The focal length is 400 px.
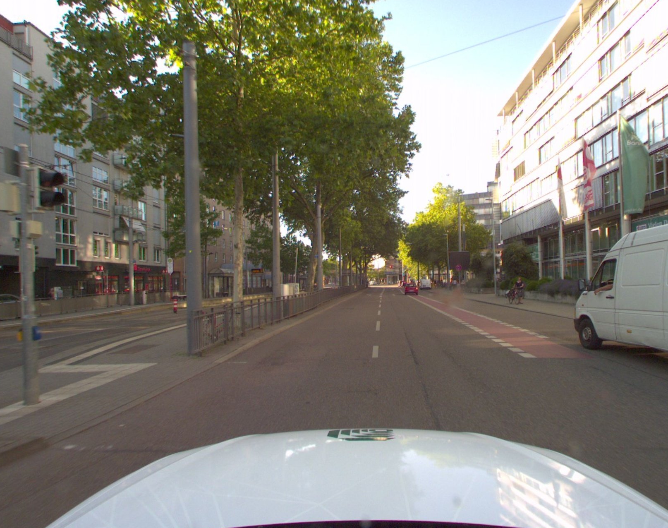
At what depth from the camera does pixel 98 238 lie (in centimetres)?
4367

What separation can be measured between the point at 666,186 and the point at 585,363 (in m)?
25.5

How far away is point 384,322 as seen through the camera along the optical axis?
47.7 ft

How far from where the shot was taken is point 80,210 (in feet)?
135

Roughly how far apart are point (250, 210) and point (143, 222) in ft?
71.0

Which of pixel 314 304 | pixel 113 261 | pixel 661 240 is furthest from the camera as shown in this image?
pixel 113 261

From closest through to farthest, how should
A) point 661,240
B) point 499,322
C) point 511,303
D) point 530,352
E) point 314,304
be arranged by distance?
point 661,240 → point 530,352 → point 499,322 → point 314,304 → point 511,303

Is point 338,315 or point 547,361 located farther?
point 338,315

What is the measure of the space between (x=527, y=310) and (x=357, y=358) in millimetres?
14835

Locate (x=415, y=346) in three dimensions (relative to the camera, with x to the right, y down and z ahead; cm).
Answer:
(187, 187, 902)

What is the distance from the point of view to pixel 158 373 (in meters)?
7.13

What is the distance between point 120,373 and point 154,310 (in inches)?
843

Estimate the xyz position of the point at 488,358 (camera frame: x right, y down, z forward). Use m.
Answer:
(2.96, 1.78, 7.45)

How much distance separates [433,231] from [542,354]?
72153 millimetres

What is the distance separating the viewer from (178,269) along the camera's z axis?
60.7 metres

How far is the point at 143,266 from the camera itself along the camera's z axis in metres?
52.0

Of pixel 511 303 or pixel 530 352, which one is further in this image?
pixel 511 303

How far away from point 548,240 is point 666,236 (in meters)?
44.7

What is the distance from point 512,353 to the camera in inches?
318

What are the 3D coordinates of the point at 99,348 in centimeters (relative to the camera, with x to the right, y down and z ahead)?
(-574, 205, 1012)

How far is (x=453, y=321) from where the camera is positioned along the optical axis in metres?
14.8

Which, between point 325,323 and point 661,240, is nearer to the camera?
point 661,240

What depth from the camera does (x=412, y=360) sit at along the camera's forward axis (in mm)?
7412
